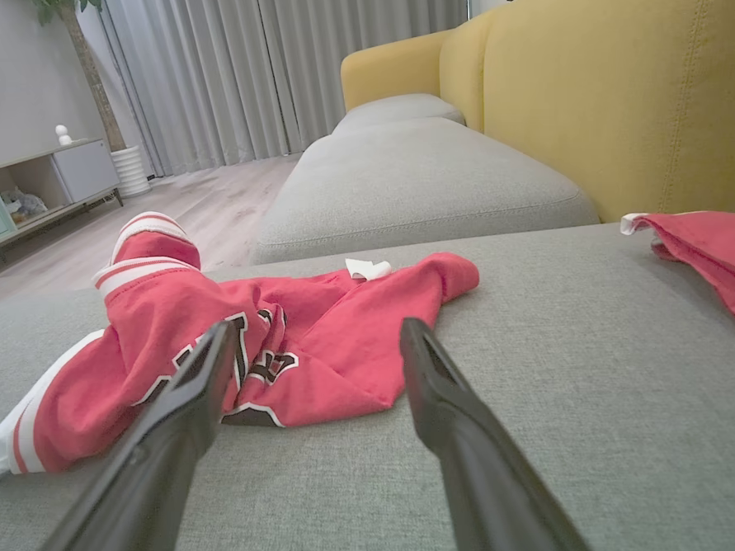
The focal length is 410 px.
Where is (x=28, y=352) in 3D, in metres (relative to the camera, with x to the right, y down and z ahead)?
(-0.321, 0.072, 0.340)

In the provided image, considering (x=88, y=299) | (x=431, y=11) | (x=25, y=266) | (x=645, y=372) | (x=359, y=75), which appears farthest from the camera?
(x=431, y=11)

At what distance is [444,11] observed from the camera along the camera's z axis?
10.822 feet

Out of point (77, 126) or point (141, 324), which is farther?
point (77, 126)

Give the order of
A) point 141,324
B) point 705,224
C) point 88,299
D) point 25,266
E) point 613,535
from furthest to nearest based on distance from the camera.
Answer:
point 25,266, point 88,299, point 705,224, point 141,324, point 613,535

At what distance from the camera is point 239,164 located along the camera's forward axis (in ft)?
12.258

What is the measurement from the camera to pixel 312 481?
0.658 ft

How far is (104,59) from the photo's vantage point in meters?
3.348

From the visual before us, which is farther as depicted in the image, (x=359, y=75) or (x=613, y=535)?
(x=359, y=75)

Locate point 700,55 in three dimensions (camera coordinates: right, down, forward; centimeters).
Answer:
(37.8, -25.0, 51.1)

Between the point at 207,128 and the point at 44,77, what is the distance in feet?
4.313

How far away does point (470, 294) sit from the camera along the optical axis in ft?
1.101

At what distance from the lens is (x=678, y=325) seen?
0.277m

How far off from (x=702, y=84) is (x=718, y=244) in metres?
0.344

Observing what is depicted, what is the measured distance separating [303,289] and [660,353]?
8.91 inches

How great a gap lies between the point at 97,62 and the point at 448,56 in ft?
9.690

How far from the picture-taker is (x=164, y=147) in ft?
12.329

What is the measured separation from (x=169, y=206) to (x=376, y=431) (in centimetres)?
279.7

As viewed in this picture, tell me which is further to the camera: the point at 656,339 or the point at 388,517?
the point at 656,339

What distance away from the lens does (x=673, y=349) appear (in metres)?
0.257

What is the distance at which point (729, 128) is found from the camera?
530 mm

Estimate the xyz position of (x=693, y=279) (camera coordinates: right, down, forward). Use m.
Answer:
(0.237, 0.003, 0.324)

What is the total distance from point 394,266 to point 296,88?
3598 mm
